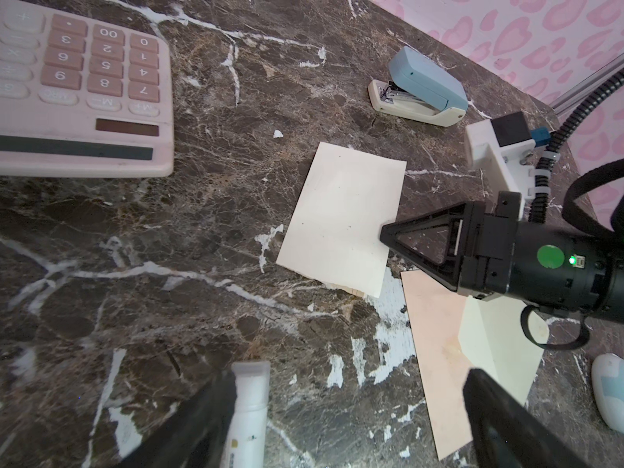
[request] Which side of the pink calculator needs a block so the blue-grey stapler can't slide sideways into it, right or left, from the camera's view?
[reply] right
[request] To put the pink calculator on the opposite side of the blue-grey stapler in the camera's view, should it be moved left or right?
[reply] right
